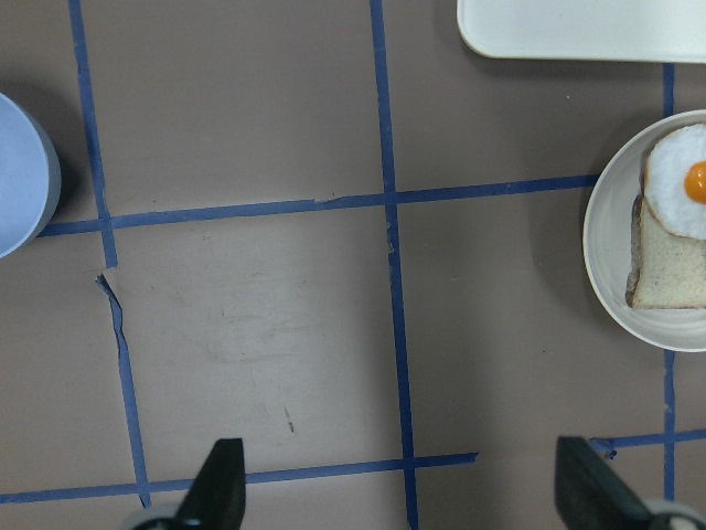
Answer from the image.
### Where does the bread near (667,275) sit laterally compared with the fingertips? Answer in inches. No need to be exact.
Right 10 in

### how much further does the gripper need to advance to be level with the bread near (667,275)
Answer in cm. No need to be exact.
28 cm

